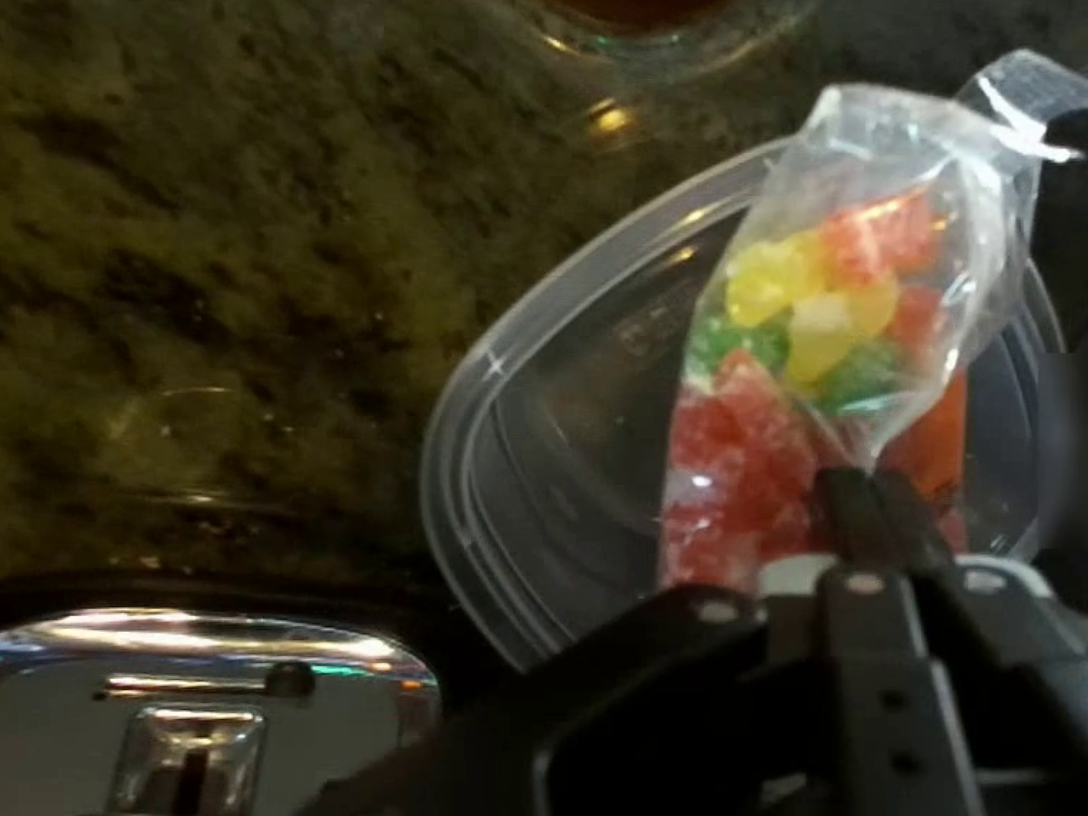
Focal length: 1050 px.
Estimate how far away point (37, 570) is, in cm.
32.7
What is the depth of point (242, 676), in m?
0.296
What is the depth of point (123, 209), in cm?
29.2
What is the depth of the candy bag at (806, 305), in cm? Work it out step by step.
Real size ≈ 4.2 cm
Edges: (714, 275), (971, 359)
Apparent size = √((971 − 714)² + (359 − 275)²) = 270 px
Distance from the camera = focal length × real size ÷ apparent size = 1050 × 4.2 ÷ 270 = 16.3 cm
